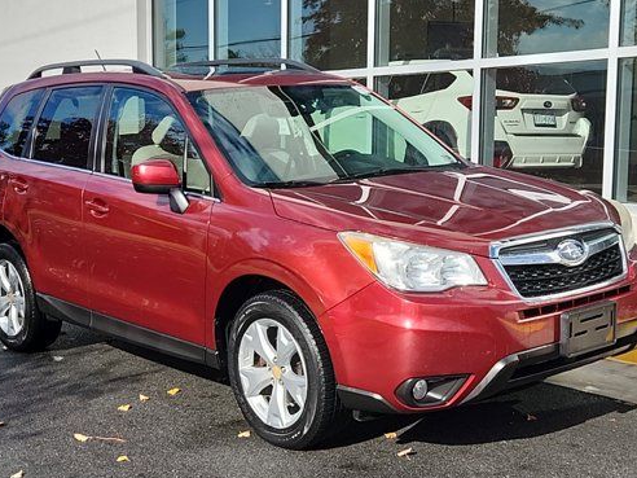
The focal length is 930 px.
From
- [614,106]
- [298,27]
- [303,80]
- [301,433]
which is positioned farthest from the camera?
[298,27]

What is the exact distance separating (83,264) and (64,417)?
3.13 ft

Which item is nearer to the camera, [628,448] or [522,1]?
[628,448]

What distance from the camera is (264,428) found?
4407mm

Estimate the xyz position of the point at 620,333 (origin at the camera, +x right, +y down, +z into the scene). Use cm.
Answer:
(140, 44, 428)

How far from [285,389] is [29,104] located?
316 cm

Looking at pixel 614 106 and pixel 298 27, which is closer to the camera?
pixel 614 106

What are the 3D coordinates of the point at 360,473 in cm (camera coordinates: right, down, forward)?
(19, 104, 408)

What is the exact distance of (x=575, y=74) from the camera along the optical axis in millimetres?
8551

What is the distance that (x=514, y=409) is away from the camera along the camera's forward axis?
494cm

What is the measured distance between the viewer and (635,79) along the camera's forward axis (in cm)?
816

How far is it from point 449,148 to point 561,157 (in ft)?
11.2

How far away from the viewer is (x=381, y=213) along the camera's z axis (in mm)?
4085

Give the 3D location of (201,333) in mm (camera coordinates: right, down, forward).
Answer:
(-596, 480, 4708)

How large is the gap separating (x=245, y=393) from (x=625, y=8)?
5.53 meters

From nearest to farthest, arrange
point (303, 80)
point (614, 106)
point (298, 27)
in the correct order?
point (303, 80) → point (614, 106) → point (298, 27)

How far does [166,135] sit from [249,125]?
48 cm

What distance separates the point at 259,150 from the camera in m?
4.78

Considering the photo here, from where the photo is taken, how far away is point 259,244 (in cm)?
428

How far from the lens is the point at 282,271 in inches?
164

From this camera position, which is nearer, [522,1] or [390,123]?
[390,123]

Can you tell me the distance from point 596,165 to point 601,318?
4495 mm

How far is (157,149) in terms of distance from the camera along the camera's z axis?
16.7ft
